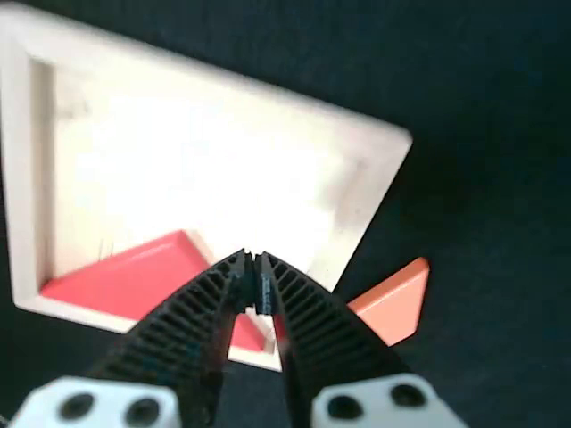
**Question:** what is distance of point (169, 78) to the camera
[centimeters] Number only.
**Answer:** 12.1

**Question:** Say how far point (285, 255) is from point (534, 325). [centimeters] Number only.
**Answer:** 11.4

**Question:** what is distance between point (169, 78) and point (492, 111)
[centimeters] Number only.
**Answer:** 9.8

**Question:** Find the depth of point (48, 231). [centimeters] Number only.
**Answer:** 15.6

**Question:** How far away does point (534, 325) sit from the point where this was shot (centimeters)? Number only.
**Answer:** 17.5

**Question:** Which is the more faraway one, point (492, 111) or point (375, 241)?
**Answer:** point (375, 241)

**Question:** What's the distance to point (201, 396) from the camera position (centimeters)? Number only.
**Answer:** 8.3

